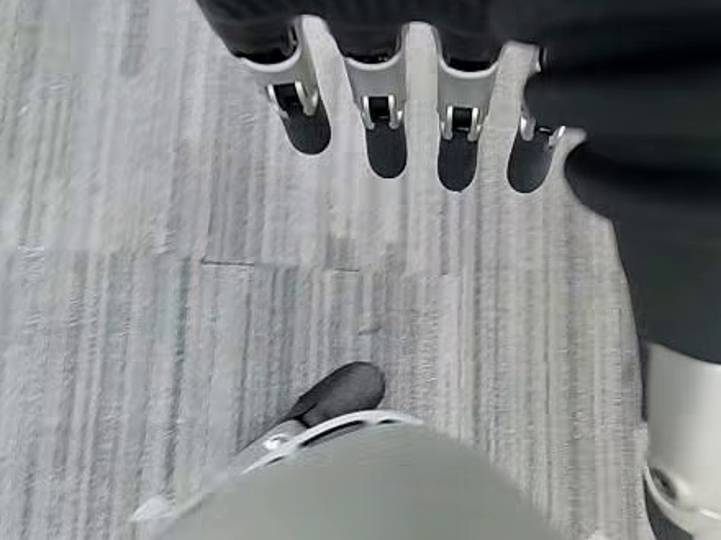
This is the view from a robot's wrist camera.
what depth is pixel (605,522) at
(in m) Just the number. 0.573
What is the depth value of pixel (58,323)? (in m) Just the number. 0.591
Checking: how far is pixel (4,454) from pixel (204,303)? (in m) Just the number. 0.243
Pixel (204,303) — depth? (in m) Just the number. 0.604
